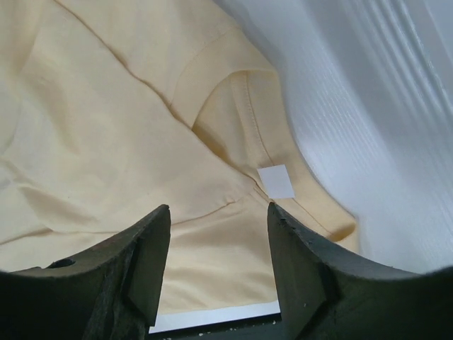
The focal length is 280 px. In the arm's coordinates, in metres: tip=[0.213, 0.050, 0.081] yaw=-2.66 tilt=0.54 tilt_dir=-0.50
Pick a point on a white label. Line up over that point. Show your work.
White label: at (276, 181)
Where the gripper would land: (249, 163)
Gap right in the image ≈ 0.022 m
Gap up in the image ≈ -0.010 m
Image right, in the arm's axes = (cos(yaw), sin(yaw)) = (cos(-2.66), sin(-2.66)) = (-0.886, -0.463)
Image up, in the arm's axes = (-sin(yaw), cos(yaw)) = (0.463, -0.886)
Move = gap right × image right + gap up × image up = 0.022 × (-0.886, -0.463) + (-0.010) × (0.463, -0.886) = (-0.024, -0.001) m
New position = tip + move = (0.213, 0.050) + (-0.024, -0.001) = (0.189, 0.049) m
Distance to move = √((-0.024)² + (-0.001)²) = 0.024 m
Lined up before moving (within 0.02 m)? 0.024 ≥ 0.02, so no
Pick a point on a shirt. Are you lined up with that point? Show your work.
Shirt: at (105, 142)
Where the gripper would land: (249, 163)
Gap right in the image ≈ -0.127 m
Gap up in the image ≈ 0.003 m
Image right, in the arm's axes = (cos(yaw), sin(yaw)) = (cos(-2.66), sin(-2.66)) = (-0.886, -0.463)
Image up, in the arm's axes = (-sin(yaw), cos(yaw)) = (0.463, -0.886)
Move = gap right × image right + gap up × image up = -0.127 × (-0.886, -0.463) + 0.003 × (0.463, -0.886) = (0.114, 0.056) m
New position = tip + move = (0.213, 0.050) + (0.114, 0.056) = (0.327, 0.106) m
Distance to move = √(0.114² + 0.056²) = 0.127 m
Lined up (within 0.02 m)? 0.127 ≥ 0.02, so no
